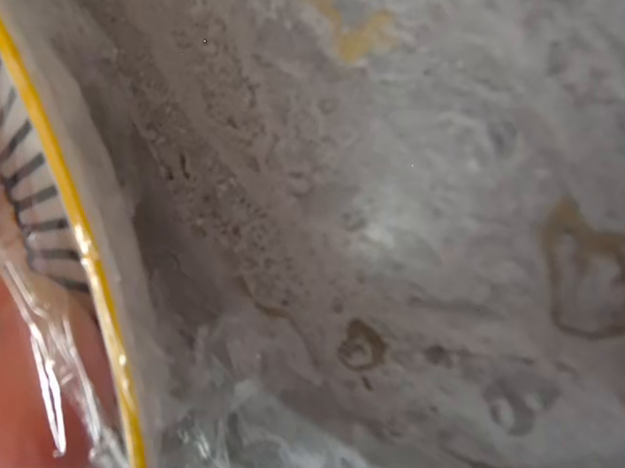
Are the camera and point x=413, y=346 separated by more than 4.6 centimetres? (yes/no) Yes.
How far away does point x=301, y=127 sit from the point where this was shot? About 9.4 centimetres.
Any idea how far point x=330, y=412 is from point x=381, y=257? About 3.0 centimetres.
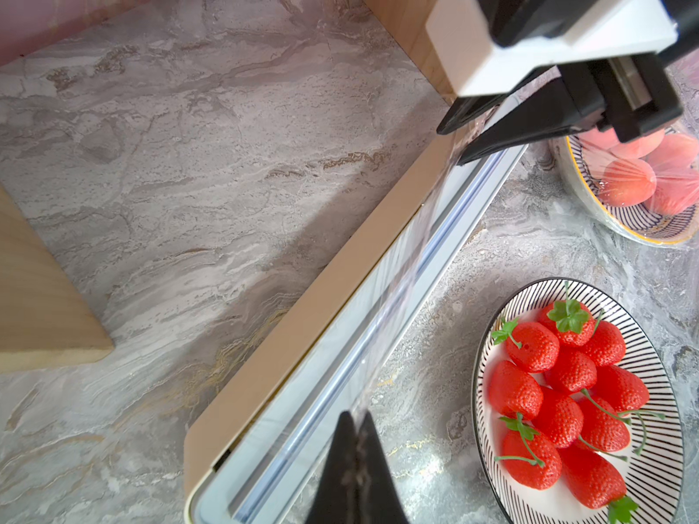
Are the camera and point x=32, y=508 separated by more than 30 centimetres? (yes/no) No.
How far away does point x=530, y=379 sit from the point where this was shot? About 22.7 centimetres.
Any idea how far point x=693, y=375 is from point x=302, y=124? About 49.0 centimetres.
